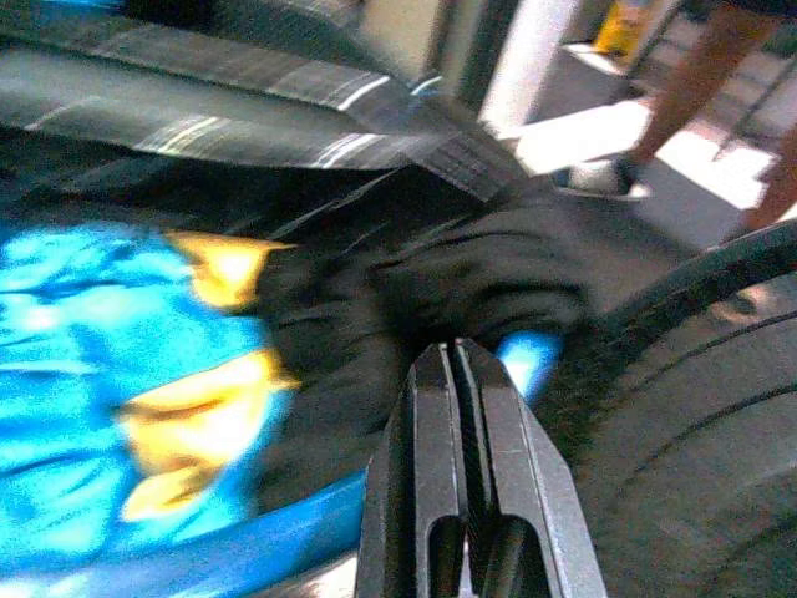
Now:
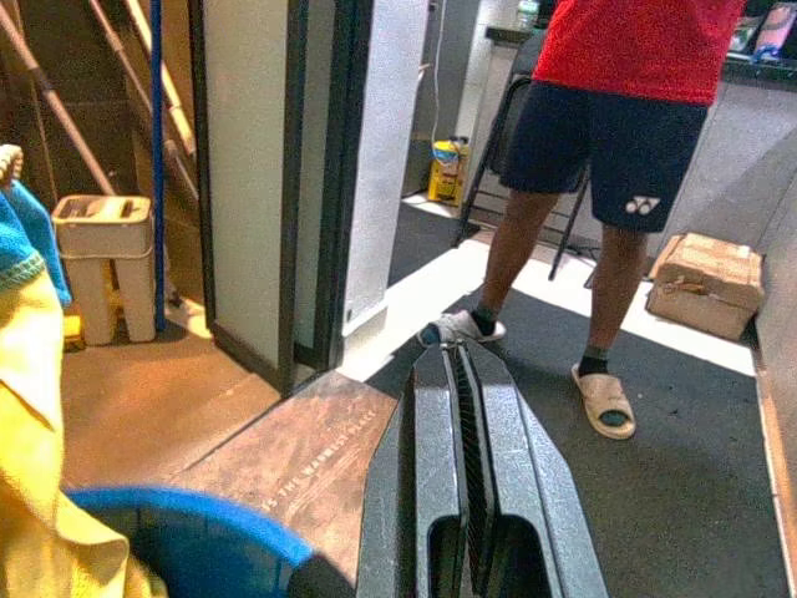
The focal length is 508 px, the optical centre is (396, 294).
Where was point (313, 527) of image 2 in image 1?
hidden
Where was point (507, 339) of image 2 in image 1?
[643, 204]
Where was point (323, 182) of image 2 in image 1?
out of view
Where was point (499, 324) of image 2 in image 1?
[639, 187]
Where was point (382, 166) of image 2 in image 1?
out of view
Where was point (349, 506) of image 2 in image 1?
hidden
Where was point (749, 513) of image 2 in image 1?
out of view
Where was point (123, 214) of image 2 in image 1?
out of view
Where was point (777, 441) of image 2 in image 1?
out of view
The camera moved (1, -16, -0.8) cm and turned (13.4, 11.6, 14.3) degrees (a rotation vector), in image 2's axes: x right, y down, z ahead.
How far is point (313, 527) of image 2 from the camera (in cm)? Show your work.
Same point in image 1: hidden, so can't triangulate
Estimated depth ≈ 87.4 cm
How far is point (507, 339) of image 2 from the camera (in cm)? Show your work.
Same point in image 1: (643, 204)
Lens distortion: small
Corrected for the turn = (643, 204) rotated by (-13.4, -11.6, -14.3) degrees = (510, 284)
Disparity in y = 284 − 339 = -55 px
Pixels from centre = 284 − 294 = -10 px
Depth = (focal length × move down − pixels from centre × move ahead) / disparity = (508 × (-16) − (-10) × (-0.8)) / (-55) = (-8128 − 8) / (-55) = -8136 / (-55) = 147.9 cm
